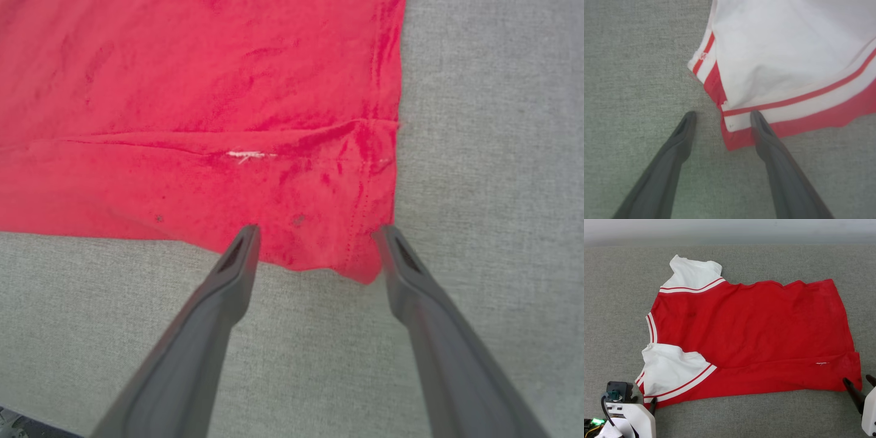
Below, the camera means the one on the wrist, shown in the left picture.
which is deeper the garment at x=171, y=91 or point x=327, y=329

the garment at x=171, y=91

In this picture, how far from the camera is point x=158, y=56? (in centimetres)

about 20.1 cm

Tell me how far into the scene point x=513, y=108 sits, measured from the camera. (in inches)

about 6.0 in

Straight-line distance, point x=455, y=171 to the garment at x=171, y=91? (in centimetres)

about 17.6 cm

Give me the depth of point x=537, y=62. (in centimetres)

about 15.5 cm

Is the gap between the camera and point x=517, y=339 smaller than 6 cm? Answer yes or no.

no

